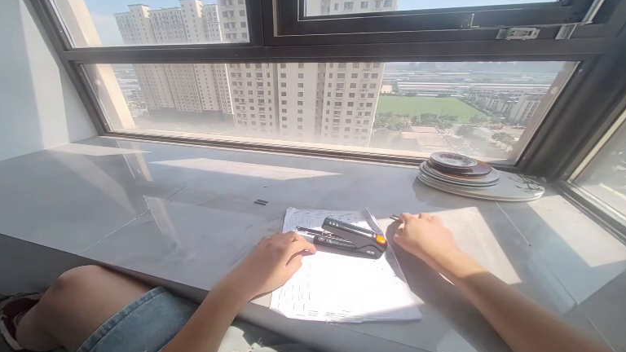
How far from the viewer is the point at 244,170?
30.94 inches

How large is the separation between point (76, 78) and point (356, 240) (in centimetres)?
138.4

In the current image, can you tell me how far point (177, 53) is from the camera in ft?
2.731

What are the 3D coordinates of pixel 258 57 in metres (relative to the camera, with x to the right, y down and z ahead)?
(-0.178, -0.510, 0.790)

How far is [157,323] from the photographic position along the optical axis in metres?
0.367

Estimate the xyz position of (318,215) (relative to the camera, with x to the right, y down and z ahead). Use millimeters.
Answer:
(9, 119, 582)

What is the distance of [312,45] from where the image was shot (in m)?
0.729

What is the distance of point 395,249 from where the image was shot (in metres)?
0.488

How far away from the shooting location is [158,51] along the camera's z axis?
842 millimetres

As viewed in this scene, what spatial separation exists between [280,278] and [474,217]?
18.71 inches

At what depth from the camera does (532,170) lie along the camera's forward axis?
0.845 meters

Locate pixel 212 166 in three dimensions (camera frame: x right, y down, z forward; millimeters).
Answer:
(-339, -43, 819)

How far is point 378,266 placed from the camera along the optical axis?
45.8 cm

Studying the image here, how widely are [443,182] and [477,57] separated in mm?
442

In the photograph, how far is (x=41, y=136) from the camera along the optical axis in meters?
0.964

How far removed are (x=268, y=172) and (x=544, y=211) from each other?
2.314 ft
